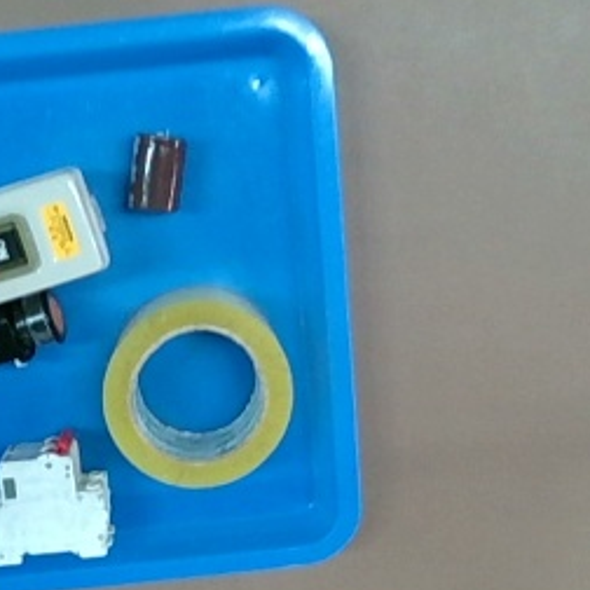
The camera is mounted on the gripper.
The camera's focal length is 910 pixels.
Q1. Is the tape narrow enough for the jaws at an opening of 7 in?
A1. yes

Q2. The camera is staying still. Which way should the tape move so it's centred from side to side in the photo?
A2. right

